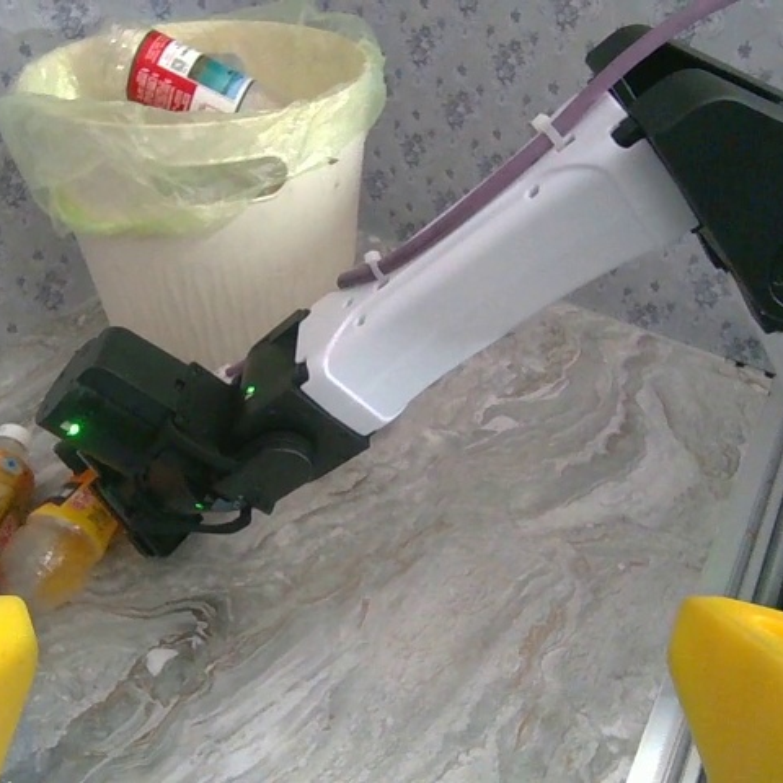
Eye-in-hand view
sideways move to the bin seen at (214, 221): 9 cm to the left
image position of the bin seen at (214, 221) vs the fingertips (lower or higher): higher
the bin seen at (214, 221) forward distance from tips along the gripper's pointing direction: 37 cm
